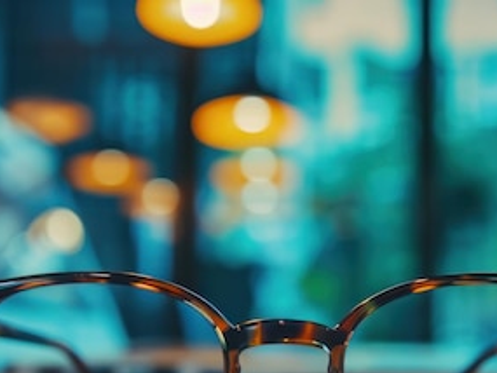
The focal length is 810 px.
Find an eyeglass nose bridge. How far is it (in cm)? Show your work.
Position in the image: (285, 333)
Opposite edges: (232, 335), (344, 335)
Apparent span = 344 - 232 = 112 px
Actual span: about 2.1 cm
Distance from the camera = focal length * actual span / apparent span = 810 * 2.1 / 112 = 15.2 cm
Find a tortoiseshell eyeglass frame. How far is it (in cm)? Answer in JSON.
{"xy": [245, 335], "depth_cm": 15.3}
